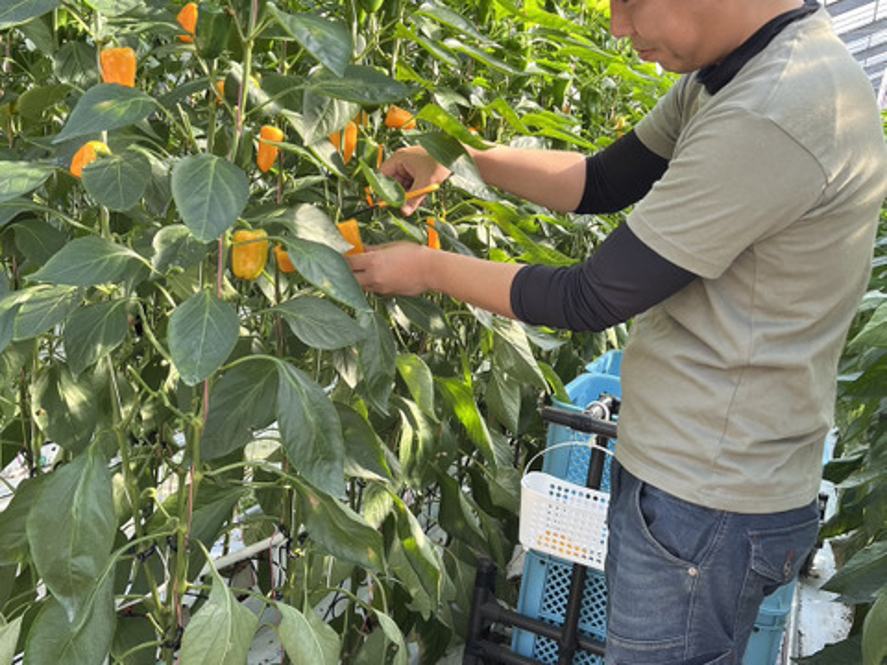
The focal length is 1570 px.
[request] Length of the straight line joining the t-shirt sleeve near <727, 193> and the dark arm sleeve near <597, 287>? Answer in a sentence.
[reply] The distance from the t-shirt sleeve near <727, 193> to the dark arm sleeve near <597, 287> is 0.22 m.
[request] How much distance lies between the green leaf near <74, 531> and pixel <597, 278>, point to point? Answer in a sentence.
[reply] A string stretched from the green leaf near <74, 531> to pixel <597, 278> would measure 0.73 m.
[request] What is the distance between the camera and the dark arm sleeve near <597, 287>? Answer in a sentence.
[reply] From the lens, the dark arm sleeve near <597, 287> is about 2.05 m away.
